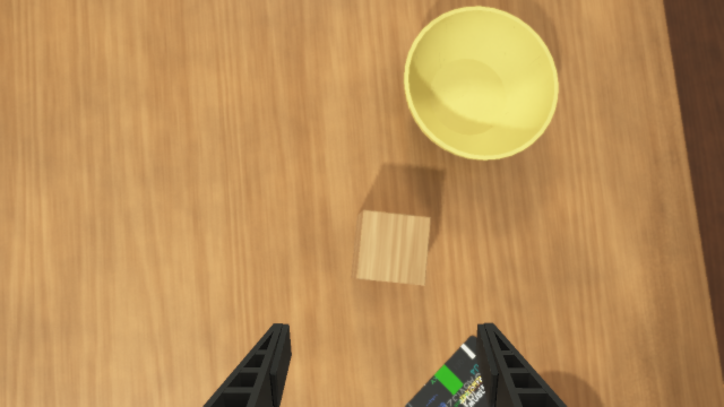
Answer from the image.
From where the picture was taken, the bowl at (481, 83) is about 444 millimeters away.
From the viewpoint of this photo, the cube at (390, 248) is 377 millimeters away.
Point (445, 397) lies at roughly 415 millimeters from the camera.
